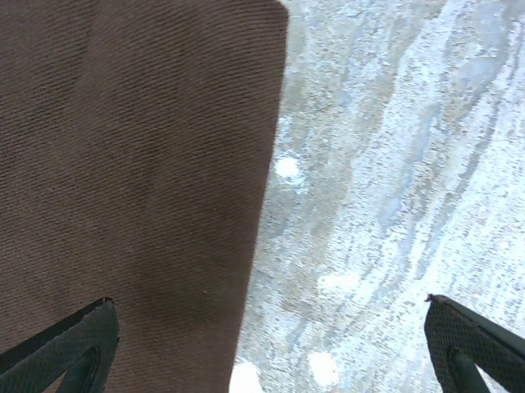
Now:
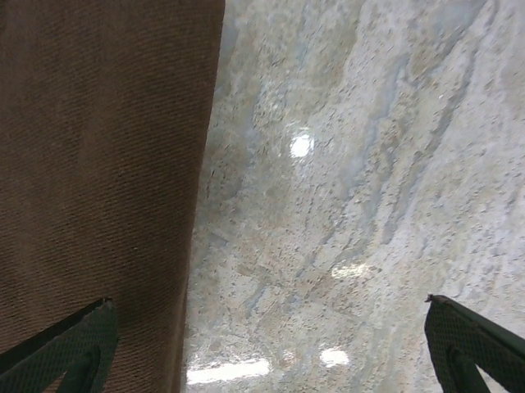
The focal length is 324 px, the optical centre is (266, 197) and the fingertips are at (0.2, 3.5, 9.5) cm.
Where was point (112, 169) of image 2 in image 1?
[185, 215]
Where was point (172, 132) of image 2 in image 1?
[242, 180]
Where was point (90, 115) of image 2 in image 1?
[163, 163]
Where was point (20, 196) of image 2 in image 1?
[81, 237]
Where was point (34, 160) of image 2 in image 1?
[99, 202]
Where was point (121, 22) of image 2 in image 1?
[200, 78]
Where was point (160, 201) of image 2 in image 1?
[229, 246]
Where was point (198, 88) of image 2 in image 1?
[265, 139]
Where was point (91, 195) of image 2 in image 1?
[161, 239]
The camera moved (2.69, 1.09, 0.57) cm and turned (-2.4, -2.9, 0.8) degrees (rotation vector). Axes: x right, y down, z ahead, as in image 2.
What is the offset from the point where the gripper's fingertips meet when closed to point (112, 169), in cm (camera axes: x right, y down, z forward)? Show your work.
Same point in image 1: (185, 215)
Lens distortion: small
Corrected for the turn = (185, 215) rotated by (2.4, 2.9, -0.8) degrees = (202, 202)
Shift in x = 202 - 112 = 90 px
Pixels from centre = 202 - 266 = -64 px
Depth = (focal length × move right - pixels from centre × move ahead) / shift = (324 × 2.69 - (-64) × 0.57) / 90 = (871.56 - (-36.48)) / 90 = 908.04 / 90 = 10.1 cm
Right of the camera = (x - centre x) × depth / focal length = (112 - 266) × 10.1 / 324 = -4.8 cm
Down from the camera = (y - centre y) × depth / focal length = (169 - 197) × 10.1 / 324 = -0.9 cm
From the fingertips = (right, down, depth) - fingertips = (-4.8, -0.9, 10.1) - (0.2, 3.5, 9.5) = (-5.0, -4.4, 0.6) cm
Between the fingers? no
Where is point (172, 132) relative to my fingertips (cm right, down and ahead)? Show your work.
Same point in image 1: (242, 180)
Lens distortion: small
Corrected for the turn = (242, 180) rotated by (2.4, 2.9, -0.8) degrees = (258, 167)
Shift in x = 258 - 172 = 86 px
Pixels from centre = 258 - 266 = -8 px
Depth = (focal length × move right - pixels from centre × move ahead) / shift = (324 × 2.69 - (-8) × 0.57) / 86 = (871.56 - (-4.56)) / 86 = 876.12 / 86 = 10.2 cm
Right of the camera = (x - centre x) × depth / focal length = (172 - 266) × 10.2 / 324 = -3.0 cm
Down from the camera = (y - centre y) × depth / focal length = (132 - 197) × 10.2 / 324 = -2.0 cm
From the fingertips = (right, down, depth) - fingertips = (-3.0, -2.0, 10.2) - (0.2, 3.5, 9.5) = (-3.2, -5.5, 0.7) cm
Between the fingers? no
